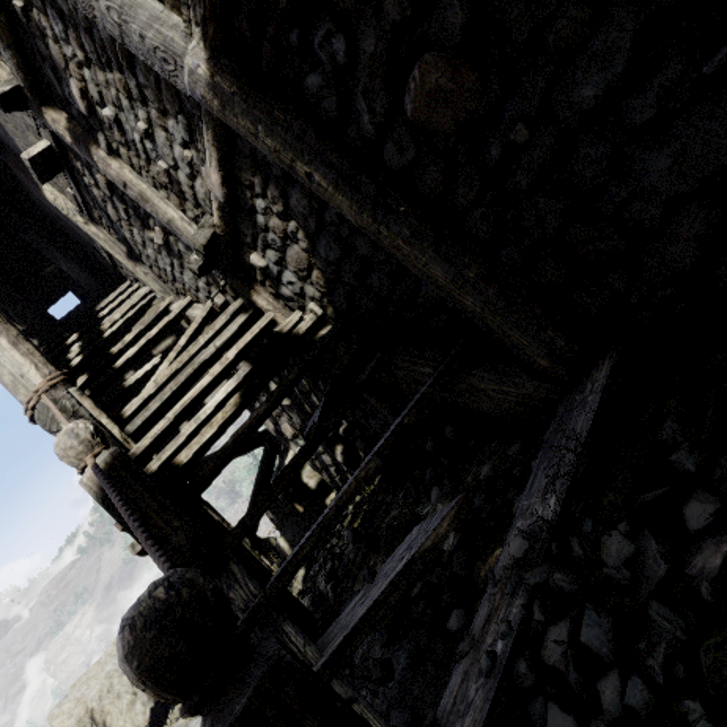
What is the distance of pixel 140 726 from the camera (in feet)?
30.8

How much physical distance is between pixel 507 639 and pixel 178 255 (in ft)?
17.8

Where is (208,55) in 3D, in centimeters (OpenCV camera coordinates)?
(-87, -172, 259)

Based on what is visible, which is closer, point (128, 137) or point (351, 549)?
point (128, 137)

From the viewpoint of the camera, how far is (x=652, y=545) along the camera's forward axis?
1593 mm

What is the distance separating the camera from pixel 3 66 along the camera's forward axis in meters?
5.05

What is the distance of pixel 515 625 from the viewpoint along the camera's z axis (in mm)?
2028

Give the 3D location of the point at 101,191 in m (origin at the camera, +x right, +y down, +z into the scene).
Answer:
(-3.37, -2.22, 6.04)

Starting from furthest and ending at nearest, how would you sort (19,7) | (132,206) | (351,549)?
(132,206) → (351,549) → (19,7)

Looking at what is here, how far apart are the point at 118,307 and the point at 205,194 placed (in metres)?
5.51

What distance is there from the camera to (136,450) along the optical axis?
171 inches

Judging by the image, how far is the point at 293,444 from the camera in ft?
31.3

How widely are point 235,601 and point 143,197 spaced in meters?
4.06

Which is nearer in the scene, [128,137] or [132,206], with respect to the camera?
[128,137]

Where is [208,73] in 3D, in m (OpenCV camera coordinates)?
(-0.88, -1.64, 2.63)

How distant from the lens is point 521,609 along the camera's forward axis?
78.2 inches

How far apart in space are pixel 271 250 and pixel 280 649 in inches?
133

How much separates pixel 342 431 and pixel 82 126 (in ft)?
14.9

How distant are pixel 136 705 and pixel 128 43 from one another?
10906mm

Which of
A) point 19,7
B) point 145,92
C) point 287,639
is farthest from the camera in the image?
point 19,7

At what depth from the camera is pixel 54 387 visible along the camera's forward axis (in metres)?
4.39

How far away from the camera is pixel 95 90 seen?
4.17 meters

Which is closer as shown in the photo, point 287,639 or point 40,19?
point 287,639
